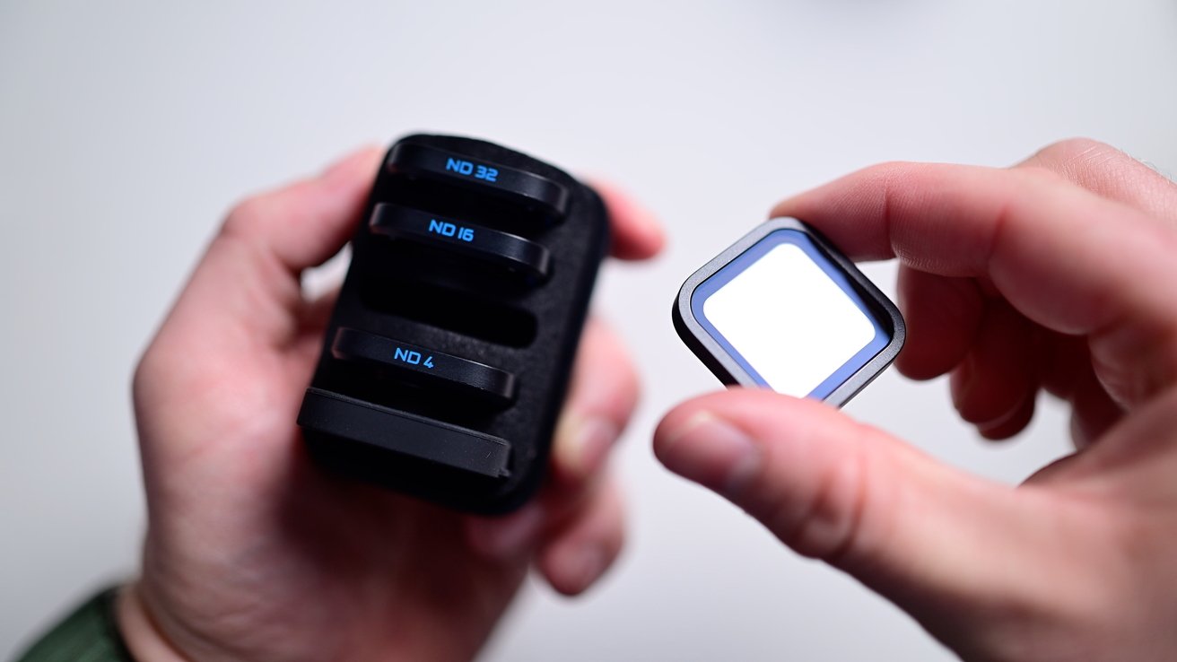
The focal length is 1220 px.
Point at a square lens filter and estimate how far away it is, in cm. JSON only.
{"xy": [788, 315], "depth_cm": 21.8}
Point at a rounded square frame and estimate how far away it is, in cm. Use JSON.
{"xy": [831, 258], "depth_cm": 22.8}
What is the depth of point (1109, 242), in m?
0.19
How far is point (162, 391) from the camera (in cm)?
26.5
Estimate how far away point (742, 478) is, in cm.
18.7
